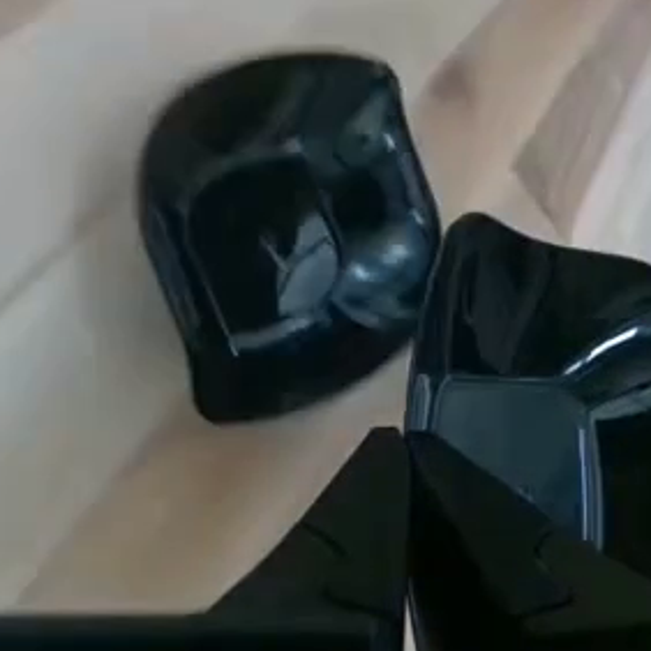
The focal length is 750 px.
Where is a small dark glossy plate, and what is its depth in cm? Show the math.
Location: (289, 220)
Edges: (240, 65), (341, 386)
Apparent size = sqrt((341 - 240)**2 + (386 - 65)**2) = 337 px
True size ~ 8.2 cm
Depth = focal length * true size / apparent size = 750 * 8.2 / 337 = 18.2 cm
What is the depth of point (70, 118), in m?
0.18
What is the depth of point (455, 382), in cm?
13.3
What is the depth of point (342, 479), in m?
0.09
